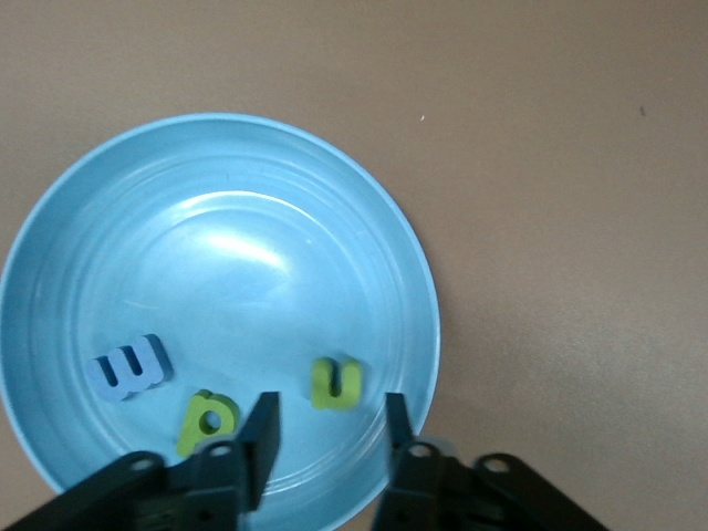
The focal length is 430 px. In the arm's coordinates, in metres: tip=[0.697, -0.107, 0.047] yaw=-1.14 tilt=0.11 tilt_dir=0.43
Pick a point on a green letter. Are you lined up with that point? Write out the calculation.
Green letter: at (336, 399)
Where the gripper would land: (335, 405)
Gap right in the picture ≈ 0.000 m
Gap up in the picture ≈ 0.003 m
Picture right, in the arm's axes = (cos(yaw), sin(yaw)) = (cos(-1.14), sin(-1.14)) = (0.418, -0.909)
Picture up, in the arm's axes = (-sin(yaw), cos(yaw)) = (0.909, 0.418)
Move = gap right * picture right + gap up * picture up = 0.000 * (0.418, -0.909) + 0.003 * (0.909, 0.418) = (0.003, 0.001) m
Goal = tip + move = (0.697, -0.107) + (0.003, 0.001) = (0.700, -0.106) m
Distance to move = sqrt(0.003^2 + 0.001^2) = 0.003 m
Lined up (within 0.02 m)? 0.003 < 0.02, so yes
